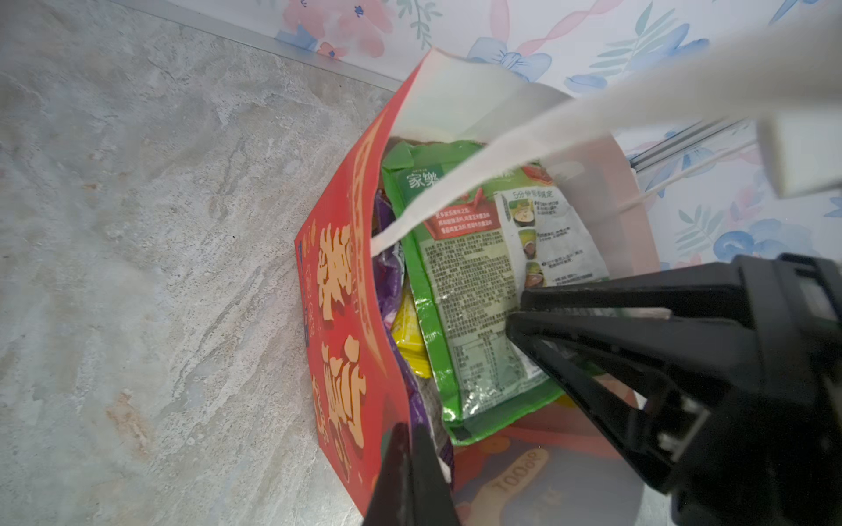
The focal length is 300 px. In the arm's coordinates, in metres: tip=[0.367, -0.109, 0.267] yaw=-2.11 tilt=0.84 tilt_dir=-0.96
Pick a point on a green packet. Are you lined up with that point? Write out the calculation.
Green packet: at (507, 239)
Going straight down, the gripper lands at: (373, 419)
Offset right in the picture ≈ 0.069 m
Offset up in the picture ≈ 0.083 m
Picture right, in the arm's axes = (cos(yaw), sin(yaw)) = (cos(-2.11), sin(-2.11)) = (-0.513, -0.858)
Picture up, in the arm's axes = (-sin(yaw), cos(yaw)) = (0.858, -0.513)
Move = offset right × picture right + offset up × picture up = 0.069 × (-0.513, -0.858) + 0.083 × (0.858, -0.513) = (0.036, -0.102) m
Goal = tip + move = (0.367, -0.109) + (0.036, -0.102) = (0.403, -0.211) m
Length of the move = √(0.036² + (-0.102)²) = 0.108 m
Lined up (within 0.02 m)? 0.108 ≥ 0.02, so no
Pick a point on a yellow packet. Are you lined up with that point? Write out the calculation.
Yellow packet: at (408, 336)
Going straight down, the gripper lands at: (373, 419)
Offset right in the picture ≈ 0.015 m
Offset up in the picture ≈ 0.033 m
Picture right, in the arm's axes = (cos(yaw), sin(yaw)) = (cos(-2.11), sin(-2.11)) = (-0.513, -0.858)
Picture up, in the arm's axes = (-sin(yaw), cos(yaw)) = (0.858, -0.513)
Move = offset right × picture right + offset up × picture up = 0.015 × (-0.513, -0.858) + 0.033 × (0.858, -0.513) = (0.021, -0.030) m
Goal = tip + move = (0.367, -0.109) + (0.021, -0.030) = (0.388, -0.139) m
Length of the move = √(0.021² + (-0.030)²) = 0.037 m
Lined up (within 0.02 m)? 0.037 ≥ 0.02, so no
